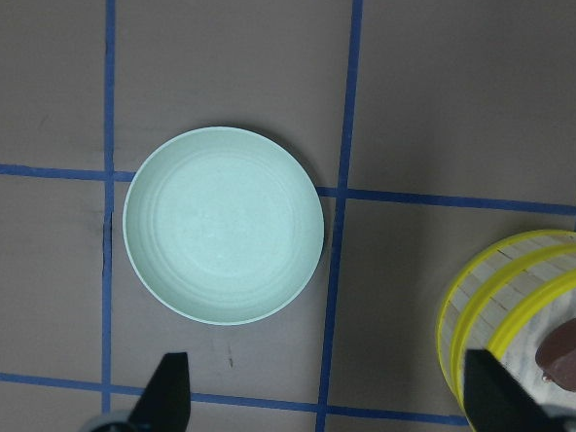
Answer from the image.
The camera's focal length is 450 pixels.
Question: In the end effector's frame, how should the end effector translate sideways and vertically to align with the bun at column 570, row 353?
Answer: Right 21.7 cm, down 8.9 cm

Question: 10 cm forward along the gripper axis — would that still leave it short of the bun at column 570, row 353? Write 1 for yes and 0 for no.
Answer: 1

